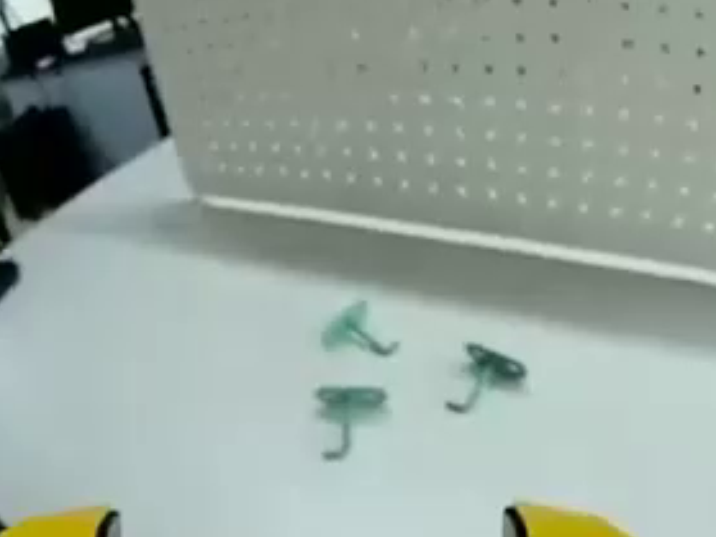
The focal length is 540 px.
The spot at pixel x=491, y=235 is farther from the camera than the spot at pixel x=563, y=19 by 5.1 inches.
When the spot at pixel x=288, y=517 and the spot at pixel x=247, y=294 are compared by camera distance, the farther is the spot at pixel x=247, y=294.
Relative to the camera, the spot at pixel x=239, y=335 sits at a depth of 15.8 inches.
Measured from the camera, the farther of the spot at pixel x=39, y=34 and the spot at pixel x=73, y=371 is the spot at pixel x=39, y=34.
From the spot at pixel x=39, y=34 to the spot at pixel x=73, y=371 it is 115.0 inches.
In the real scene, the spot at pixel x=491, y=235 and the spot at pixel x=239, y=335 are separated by 8.7 inches, point to point.
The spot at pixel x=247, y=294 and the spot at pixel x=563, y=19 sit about 12.7 inches from each other.
